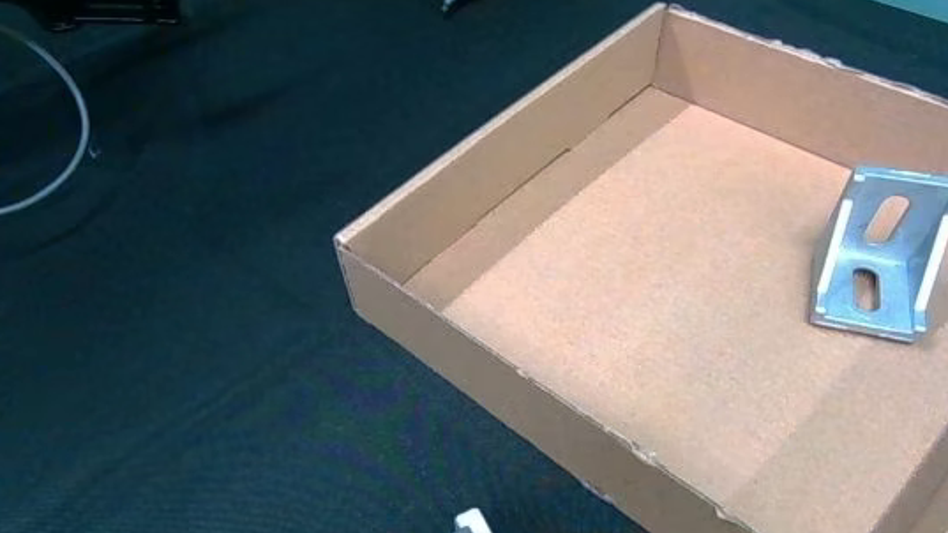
<question>Next, the distance between the boxed angle iron seen at (883, 260) and the box seen at (592, 454).</question>
<answer>14.7cm</answer>
<question>What's the z-distance of the boxed angle iron from the camera?</question>
<answer>25.6cm</answer>
<question>Longest visible extent of the boxed angle iron?</question>
<answer>5.6cm</answer>
<question>I want to know how far the box is from the camera.</question>
<answer>20.8cm</answer>
